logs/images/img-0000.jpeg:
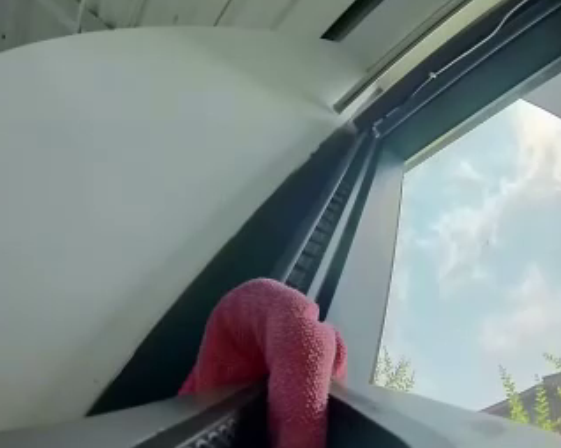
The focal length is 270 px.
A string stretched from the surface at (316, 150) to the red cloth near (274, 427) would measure 320 mm.
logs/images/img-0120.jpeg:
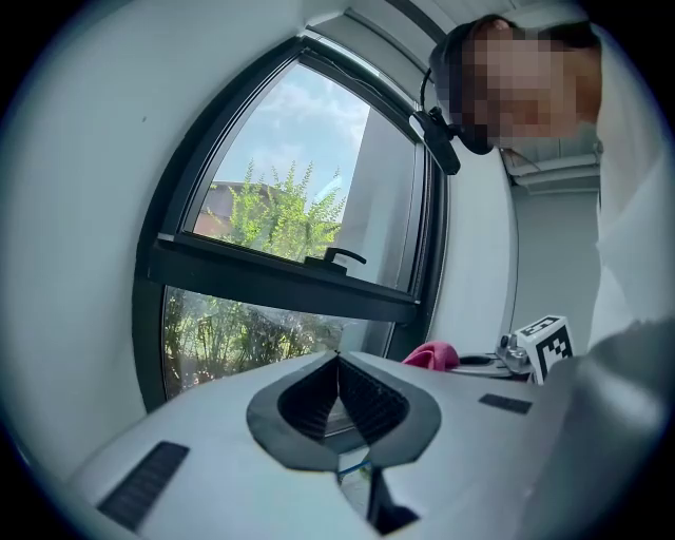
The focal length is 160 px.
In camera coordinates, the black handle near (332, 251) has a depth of 396 mm.
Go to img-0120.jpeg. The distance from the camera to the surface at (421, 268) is 516 mm.
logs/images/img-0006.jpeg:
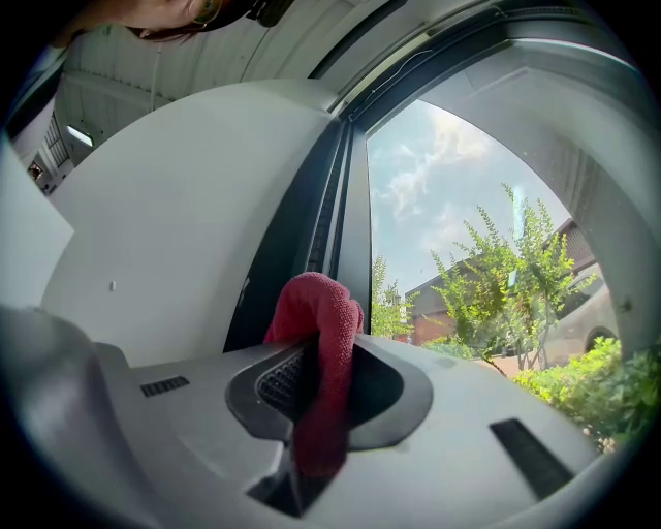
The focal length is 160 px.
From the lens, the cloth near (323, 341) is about 85 mm away.
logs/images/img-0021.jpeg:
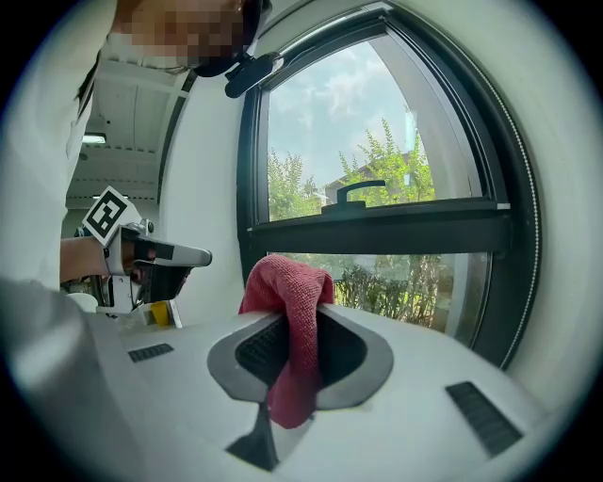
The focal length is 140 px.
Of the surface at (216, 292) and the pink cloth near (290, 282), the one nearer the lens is the pink cloth near (290, 282).
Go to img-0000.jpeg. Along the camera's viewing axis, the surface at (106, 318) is 121 mm out.
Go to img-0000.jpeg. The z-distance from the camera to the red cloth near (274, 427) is 77 mm.
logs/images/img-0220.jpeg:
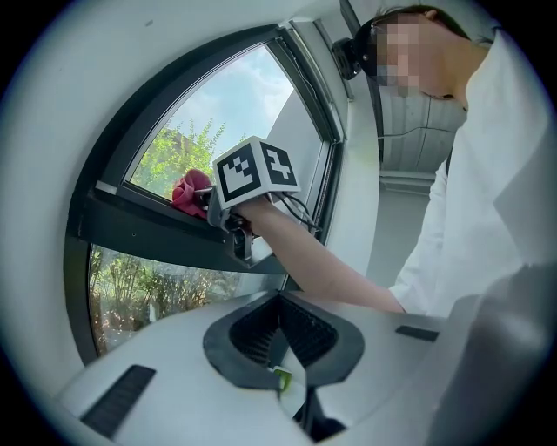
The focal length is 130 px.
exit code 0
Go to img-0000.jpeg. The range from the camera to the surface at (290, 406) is 77 mm.
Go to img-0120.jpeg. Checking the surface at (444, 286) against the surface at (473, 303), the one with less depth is the surface at (473, 303).
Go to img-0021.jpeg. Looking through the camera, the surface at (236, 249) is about 484 mm away.
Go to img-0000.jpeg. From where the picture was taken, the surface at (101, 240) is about 139 mm away.
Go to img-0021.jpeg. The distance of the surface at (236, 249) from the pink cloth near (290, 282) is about 461 mm.
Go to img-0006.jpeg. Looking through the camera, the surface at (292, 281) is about 107 mm away.
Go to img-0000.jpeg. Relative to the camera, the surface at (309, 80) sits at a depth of 483 mm.
